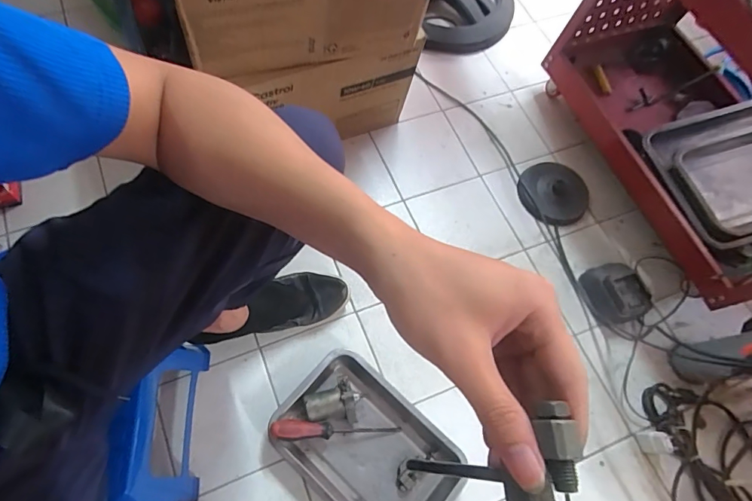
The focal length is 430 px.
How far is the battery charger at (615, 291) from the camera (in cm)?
88.3
